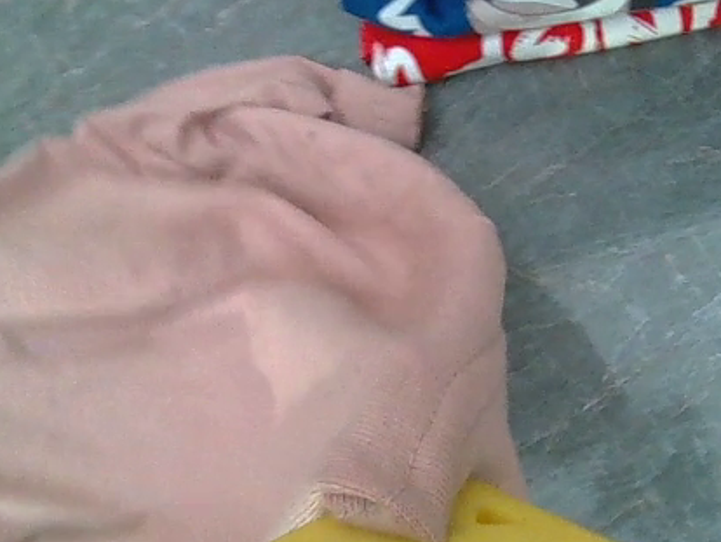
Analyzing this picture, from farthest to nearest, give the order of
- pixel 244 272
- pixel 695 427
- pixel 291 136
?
pixel 291 136 → pixel 244 272 → pixel 695 427

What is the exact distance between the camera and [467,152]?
0.36 metres

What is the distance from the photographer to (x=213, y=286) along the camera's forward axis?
339mm

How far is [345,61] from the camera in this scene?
41.0 centimetres

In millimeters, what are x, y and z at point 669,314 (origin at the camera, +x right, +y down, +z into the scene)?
(145, 21, 306)

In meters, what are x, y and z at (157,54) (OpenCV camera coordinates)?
(-0.135, -0.146, 0.473)

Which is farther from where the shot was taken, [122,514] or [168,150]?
[168,150]

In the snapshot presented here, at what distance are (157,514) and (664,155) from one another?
0.29 m

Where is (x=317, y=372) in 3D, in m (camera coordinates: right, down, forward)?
(-0.017, 0.043, 0.297)

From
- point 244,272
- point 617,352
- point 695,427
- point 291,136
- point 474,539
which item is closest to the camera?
point 474,539

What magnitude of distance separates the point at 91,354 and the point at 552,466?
23.2 centimetres

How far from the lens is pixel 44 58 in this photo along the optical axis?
518mm

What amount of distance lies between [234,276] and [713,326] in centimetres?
22.7

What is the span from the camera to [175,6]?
477mm

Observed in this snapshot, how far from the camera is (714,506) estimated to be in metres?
0.28

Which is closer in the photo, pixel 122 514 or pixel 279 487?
pixel 279 487

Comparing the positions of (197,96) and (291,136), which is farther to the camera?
(197,96)

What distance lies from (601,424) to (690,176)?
0.417 feet

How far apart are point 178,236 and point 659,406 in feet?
0.81

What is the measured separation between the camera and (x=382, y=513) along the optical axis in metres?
0.08

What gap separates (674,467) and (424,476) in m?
0.26

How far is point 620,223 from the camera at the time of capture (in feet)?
1.06

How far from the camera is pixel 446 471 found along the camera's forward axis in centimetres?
8.3
